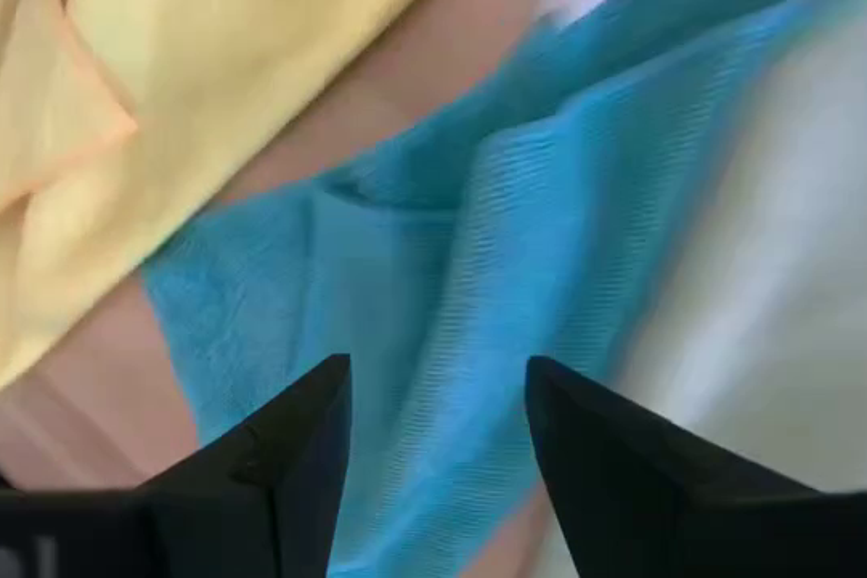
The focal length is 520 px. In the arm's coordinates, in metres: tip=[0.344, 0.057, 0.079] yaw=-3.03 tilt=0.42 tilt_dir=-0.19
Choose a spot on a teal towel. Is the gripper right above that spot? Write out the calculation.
Teal towel: at (459, 256)
Going straight down, the gripper lands at: (512, 305)
Gap right in the picture ≈ -0.016 m
Gap up in the picture ≈ 0.016 m
Picture right, in the arm's axes = (cos(yaw), sin(yaw)) = (cos(-3.03), sin(-3.03)) = (-0.994, -0.111)
Picture up, in the arm's axes = (-sin(yaw), cos(yaw)) = (0.111, -0.994)
Move = gap right · picture right + gap up · picture up = -0.016 · (-0.994, -0.111) + 0.016 · (0.111, -0.994) = (0.018, -0.014) m
Target = tip + move = (0.344, 0.057) + (0.018, -0.014) = (0.362, 0.043) m
Length of the move = √(0.018² + (-0.014)²) = 0.023 m
Lined up (within 0.02 m)? 0.023 ≥ 0.02, so no
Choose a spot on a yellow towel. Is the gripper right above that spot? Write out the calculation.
Yellow towel: at (106, 101)
Going straight down, the gripper lands at: (512, 305)
Gap right in the picture ≈ -0.166 m
Gap up in the picture ≈ 0.068 m
Picture right, in the arm's axes = (cos(yaw), sin(yaw)) = (cos(-3.03), sin(-3.03)) = (-0.994, -0.111)
Picture up, in the arm's axes = (-sin(yaw), cos(yaw)) = (0.111, -0.994)
Move = gap right · picture right + gap up · picture up = -0.166 · (-0.994, -0.111) + 0.068 · (0.111, -0.994) = (0.173, -0.049) m
Target = tip + move = (0.344, 0.057) + (0.173, -0.049) = (0.517, 0.008) m
Length of the move = √(0.173² + (-0.049)²) = 0.180 m
Lined up (within 0.02 m)? 0.180 ≥ 0.02, so no
